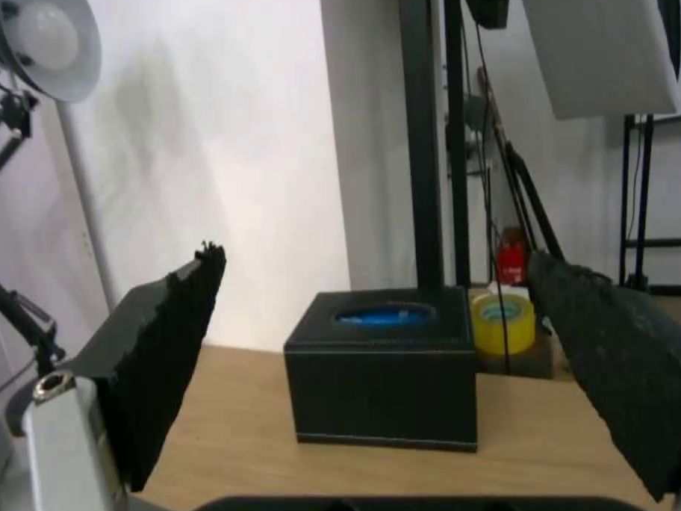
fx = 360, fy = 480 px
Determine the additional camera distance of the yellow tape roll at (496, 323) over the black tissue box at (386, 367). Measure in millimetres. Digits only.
341
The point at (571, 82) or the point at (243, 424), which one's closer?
point at (243, 424)
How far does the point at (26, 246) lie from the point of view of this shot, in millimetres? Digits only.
746
